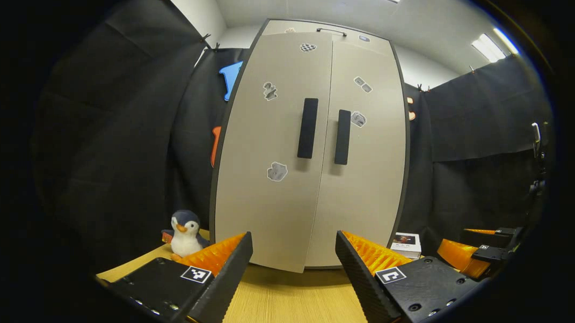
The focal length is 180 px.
Operator: How far does point (336, 100) lie from the point of view of this shot? Round it.
Robot: 35 cm
Operator: What's the depth of point (359, 113) in this frame? Round it.
Robot: 35 cm
Operator: What depth does the camera see point (267, 158) at? Round it.
Robot: 34 cm
Operator: Has point (298, 178) got more than 60 cm of space between it and the camera? Write 1 for yes and 0 for no.
Robot: 0
Operator: Camera distance of point (215, 94)? Round it.
Robot: 86 cm
Operator: Distance of point (216, 136) from the lens? Round it.
Robot: 84 cm
